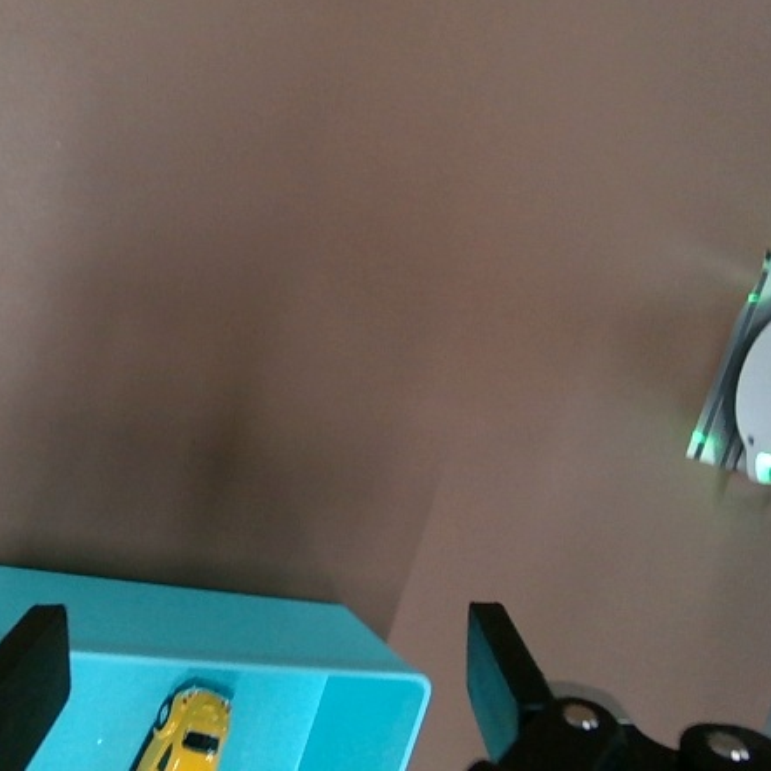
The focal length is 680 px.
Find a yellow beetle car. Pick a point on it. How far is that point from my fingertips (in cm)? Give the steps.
Where the fingertips would meet: at (269, 615), depth ≈ 16.4 cm
Yellow beetle car: at (192, 719), depth ≈ 43.4 cm
Ahead = object depth - fingertip depth = 43.4 - 16.4 = 27.0 cm
Right of the fingertips ≈ -6.7 cm
Down from the fingertips ≈ 17.0 cm
Total distance = √(ahead² + right² + down²) = √(27.0² + (-6.7)² + 17.0²) = 32.6 cm
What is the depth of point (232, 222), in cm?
41.6
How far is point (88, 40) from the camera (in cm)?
36.9
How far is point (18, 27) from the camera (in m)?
0.356
